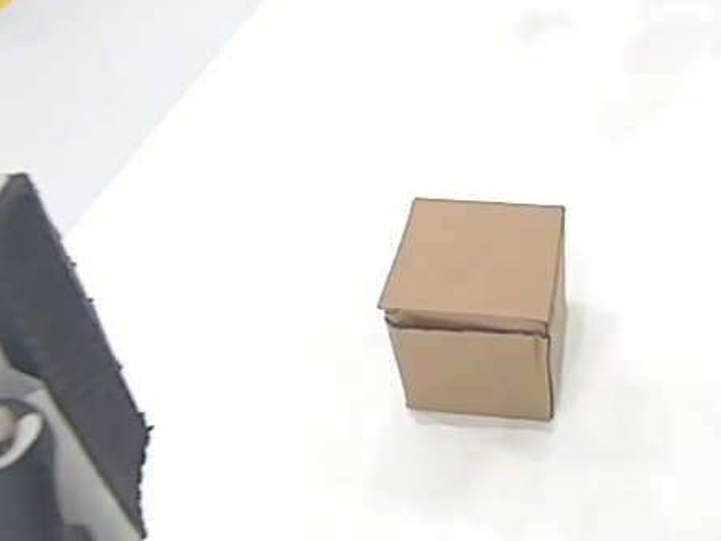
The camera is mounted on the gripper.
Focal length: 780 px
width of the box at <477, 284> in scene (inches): 3.4
